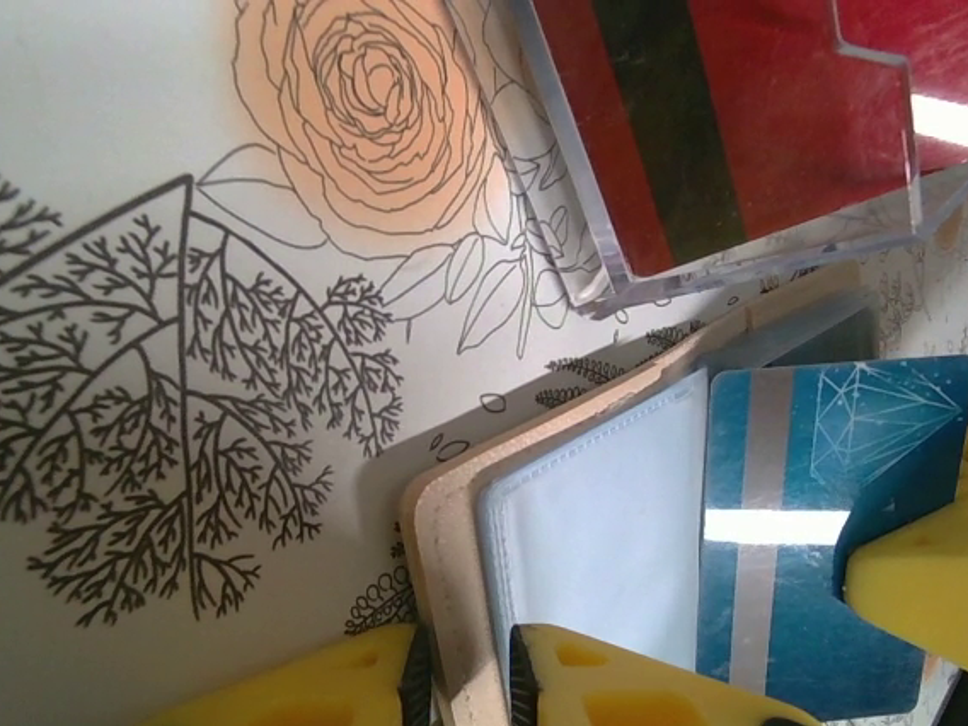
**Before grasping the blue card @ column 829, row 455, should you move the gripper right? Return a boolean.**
True

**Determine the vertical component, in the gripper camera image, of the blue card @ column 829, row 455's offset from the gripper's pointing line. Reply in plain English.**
You need 0.5 centimetres up.

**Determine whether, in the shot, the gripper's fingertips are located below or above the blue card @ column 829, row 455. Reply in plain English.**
The gripper's fingertips appear below the blue card @ column 829, row 455 in the shot.

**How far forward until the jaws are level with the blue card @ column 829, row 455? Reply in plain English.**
Close to 4.7 centimetres.

